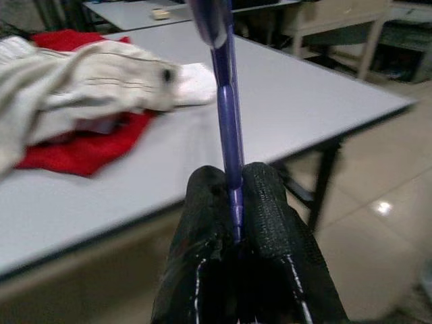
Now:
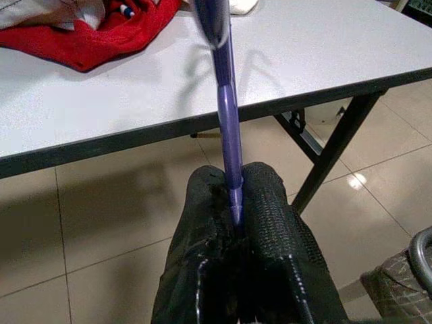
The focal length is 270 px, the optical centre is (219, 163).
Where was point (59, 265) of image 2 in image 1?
out of view
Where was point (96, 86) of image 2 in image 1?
[97, 187]
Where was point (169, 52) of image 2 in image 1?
[151, 148]
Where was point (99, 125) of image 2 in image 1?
[100, 219]
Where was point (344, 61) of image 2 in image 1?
[292, 129]
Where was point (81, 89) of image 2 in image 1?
[86, 192]
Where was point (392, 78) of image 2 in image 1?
[334, 136]
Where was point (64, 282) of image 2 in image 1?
out of view
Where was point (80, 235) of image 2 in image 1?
[102, 311]
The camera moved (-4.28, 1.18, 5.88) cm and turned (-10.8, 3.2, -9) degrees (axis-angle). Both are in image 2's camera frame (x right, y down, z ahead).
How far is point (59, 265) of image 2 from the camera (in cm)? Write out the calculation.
Same point in image 1: out of view, so can't triangulate
Estimated depth: about 79.1 cm
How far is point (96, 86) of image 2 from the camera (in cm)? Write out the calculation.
Same point in image 1: (97, 187)
Lens distortion: small
Corrected for the turn = (97, 187) rotated by (10.8, -3.2, 9) degrees = (79, 115)
Shift in y = 115 - 86 = 29 px
Pixels from centre = 115 - 163 = -48 px
Depth = (focal length * move down - pixels from centre * move ahead) / shift = (270 * 1.18 - (-48) * 5.88) / 29 = (318.6 - (-282.24)) / 29 = 600.84 / 29 = 20.7 cm
